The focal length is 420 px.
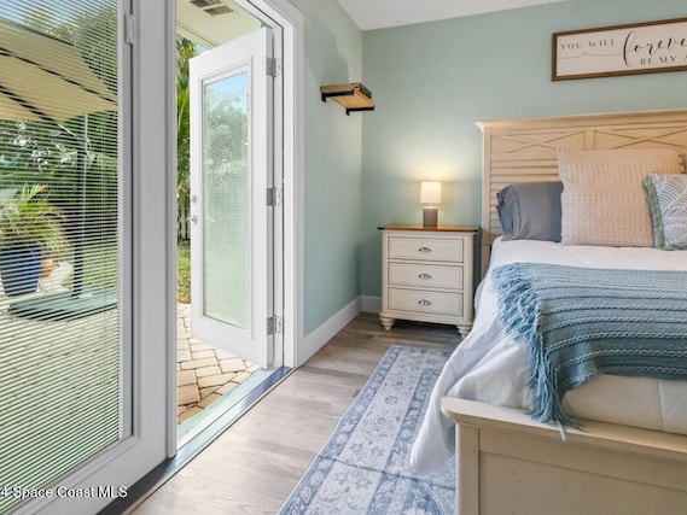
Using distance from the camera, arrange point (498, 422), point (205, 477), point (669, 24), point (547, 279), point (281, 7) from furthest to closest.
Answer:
point (669, 24) → point (281, 7) → point (205, 477) → point (547, 279) → point (498, 422)

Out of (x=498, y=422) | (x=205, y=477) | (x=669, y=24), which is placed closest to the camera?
(x=498, y=422)

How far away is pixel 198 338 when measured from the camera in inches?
113

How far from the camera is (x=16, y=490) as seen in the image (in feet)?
3.60

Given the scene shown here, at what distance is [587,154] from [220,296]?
2333mm

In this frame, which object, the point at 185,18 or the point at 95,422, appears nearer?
the point at 95,422

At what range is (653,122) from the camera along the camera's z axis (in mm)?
2716

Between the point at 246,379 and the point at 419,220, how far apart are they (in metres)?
1.88

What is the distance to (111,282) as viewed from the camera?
1.35 metres

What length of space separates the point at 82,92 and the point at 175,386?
103 cm

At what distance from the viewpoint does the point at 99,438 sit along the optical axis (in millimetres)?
1320

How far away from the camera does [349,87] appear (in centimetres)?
265

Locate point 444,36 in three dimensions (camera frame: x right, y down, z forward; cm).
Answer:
(78, -170, 324)

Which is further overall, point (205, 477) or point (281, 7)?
point (281, 7)

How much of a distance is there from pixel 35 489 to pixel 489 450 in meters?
1.19

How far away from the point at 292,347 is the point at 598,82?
275 cm

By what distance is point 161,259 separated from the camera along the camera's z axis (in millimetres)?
1492

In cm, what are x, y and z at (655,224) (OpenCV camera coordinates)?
(146, -15, 197)

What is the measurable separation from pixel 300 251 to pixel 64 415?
4.81 ft

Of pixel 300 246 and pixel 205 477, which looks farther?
pixel 300 246

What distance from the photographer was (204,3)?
9.75ft

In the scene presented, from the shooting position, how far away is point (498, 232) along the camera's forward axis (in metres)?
3.08

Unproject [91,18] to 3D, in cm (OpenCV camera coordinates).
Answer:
(-73, -69, 123)
